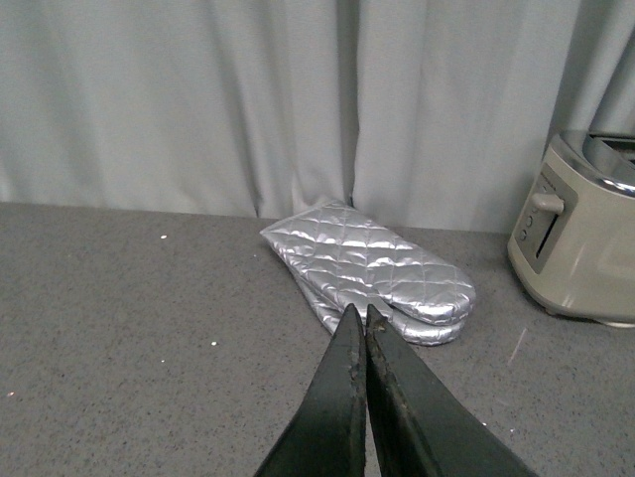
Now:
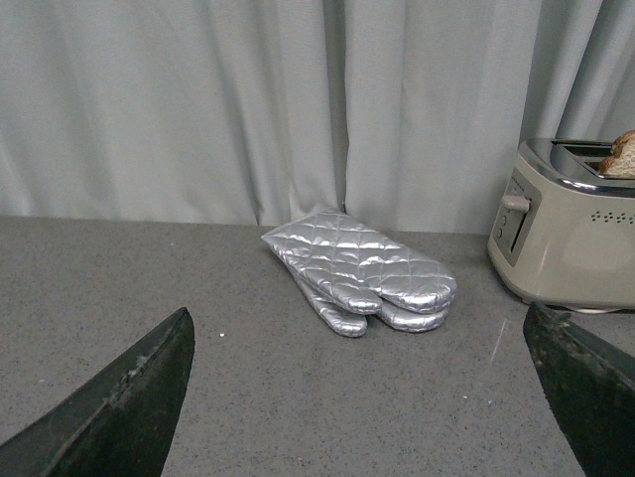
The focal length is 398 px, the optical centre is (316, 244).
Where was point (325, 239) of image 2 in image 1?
[330, 237]
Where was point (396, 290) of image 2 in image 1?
[408, 298]
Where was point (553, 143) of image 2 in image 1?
[590, 136]
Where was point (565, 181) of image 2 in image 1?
[606, 181]
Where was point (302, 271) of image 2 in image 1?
[304, 273]
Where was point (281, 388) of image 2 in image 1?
[278, 408]
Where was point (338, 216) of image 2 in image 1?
[345, 210]
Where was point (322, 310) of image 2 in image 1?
[326, 318]
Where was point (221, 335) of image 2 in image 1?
[213, 344]
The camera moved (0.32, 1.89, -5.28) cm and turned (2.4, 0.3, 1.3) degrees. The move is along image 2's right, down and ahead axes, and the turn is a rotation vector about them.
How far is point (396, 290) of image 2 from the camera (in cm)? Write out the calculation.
Same point in image 1: (408, 298)
Lens distortion: small
Without the rotation = (408, 298) rotated by (-2.4, -0.3, -1.3) degrees = (408, 313)
Shift in y = 313 - 290 = 23 px
Pixels from centre = 313 - 244 = 69 px
Depth = (focal length × move down - pixels from centre × move ahead) / shift = (398 × 1.89 - 69 × (-5.28)) / 23 = (752.22 - (-364.32)) / 23 = 1116.54 / 23 = 48.5 cm
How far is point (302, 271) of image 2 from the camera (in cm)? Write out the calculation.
Same point in image 1: (304, 273)
Lens distortion: small
Without the rotation = (304, 273) rotated by (-2.4, -0.3, -1.3) degrees = (303, 290)
Shift in y = 290 - 271 = 19 px
Pixels from centre = 290 - 244 = 46 px
Depth = (focal length × move down - pixels from centre × move ahead) / shift = (398 × 1.89 - 46 × (-5.28)) / 19 = (752.22 - (-242.88)) / 19 = 995.1 / 19 = 52.4 cm
